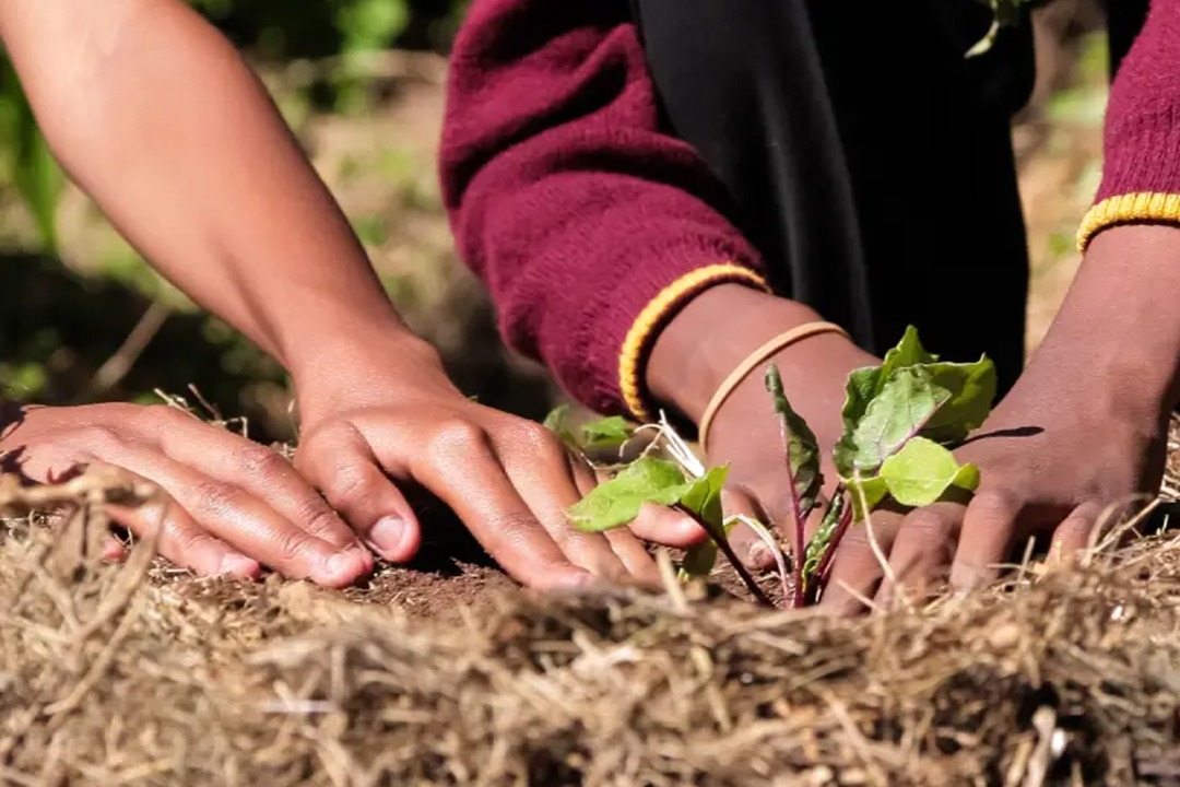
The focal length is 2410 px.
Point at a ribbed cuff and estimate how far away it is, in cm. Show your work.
Position in the image: (660, 320)
Endpoints: (618, 388), (726, 262)
Apparent size = √((726 − 618)² + (388 − 262)²) = 166 px
Real size ≈ 7.1 cm
Distance from the camera = focal length × real size ÷ apparent size = 2410 × 7.1 ÷ 166 = 103.1 cm
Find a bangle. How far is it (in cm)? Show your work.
Position in the image: (754, 362)
Endpoints: (698, 430), (834, 322)
Apparent size = √((834 − 698)² + (430 − 322)²) = 174 px
Real size ≈ 6.8 cm
Distance from the camera = focal length × real size ÷ apparent size = 2410 × 6.8 ÷ 174 = 94.2 cm
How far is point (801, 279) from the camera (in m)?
1.14
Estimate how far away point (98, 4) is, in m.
0.99
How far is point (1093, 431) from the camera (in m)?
0.83
